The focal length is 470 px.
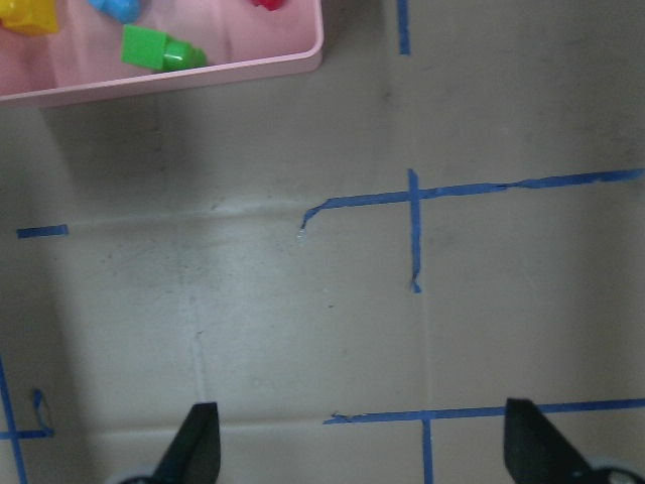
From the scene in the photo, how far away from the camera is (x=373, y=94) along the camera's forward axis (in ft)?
1.504

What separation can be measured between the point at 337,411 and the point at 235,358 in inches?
5.02

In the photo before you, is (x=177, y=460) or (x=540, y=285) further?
(x=540, y=285)

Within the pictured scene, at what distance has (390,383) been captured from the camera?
50.9 cm

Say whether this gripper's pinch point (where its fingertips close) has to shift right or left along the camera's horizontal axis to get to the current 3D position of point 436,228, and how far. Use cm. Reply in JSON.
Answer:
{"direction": "right", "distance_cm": 10.2}

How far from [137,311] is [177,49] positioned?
0.279m

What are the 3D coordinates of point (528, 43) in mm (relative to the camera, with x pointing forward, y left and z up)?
(439, -191, 186)

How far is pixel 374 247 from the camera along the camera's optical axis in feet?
1.591

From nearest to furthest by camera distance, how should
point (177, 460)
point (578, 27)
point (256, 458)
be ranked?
point (177, 460) < point (578, 27) < point (256, 458)

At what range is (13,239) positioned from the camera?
0.516 meters

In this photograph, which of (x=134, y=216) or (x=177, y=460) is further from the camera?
(x=134, y=216)

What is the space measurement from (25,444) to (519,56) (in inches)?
27.44

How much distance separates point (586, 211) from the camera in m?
0.461

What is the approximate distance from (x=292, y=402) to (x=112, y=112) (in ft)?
1.196

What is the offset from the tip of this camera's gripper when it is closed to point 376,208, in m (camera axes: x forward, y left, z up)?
(0.318, -0.041, 0.092)

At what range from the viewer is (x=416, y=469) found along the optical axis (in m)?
0.524

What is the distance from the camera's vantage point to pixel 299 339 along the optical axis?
50.9 centimetres

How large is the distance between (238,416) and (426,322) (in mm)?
238

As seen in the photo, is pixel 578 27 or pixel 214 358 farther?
pixel 214 358

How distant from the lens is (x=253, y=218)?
1.608ft

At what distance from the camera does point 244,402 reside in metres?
0.527

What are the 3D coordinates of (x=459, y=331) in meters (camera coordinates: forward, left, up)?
(0.493, -0.141, -0.094)

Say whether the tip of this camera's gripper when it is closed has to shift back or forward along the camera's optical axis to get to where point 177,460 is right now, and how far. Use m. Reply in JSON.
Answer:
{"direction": "back", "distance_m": 0.047}

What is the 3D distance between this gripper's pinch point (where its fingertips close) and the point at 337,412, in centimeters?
38.3

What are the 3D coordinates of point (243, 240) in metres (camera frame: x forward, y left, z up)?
(0.495, 0.086, 0.002)

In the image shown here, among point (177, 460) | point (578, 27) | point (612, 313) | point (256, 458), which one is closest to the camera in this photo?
point (177, 460)

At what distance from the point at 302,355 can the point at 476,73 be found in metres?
0.337
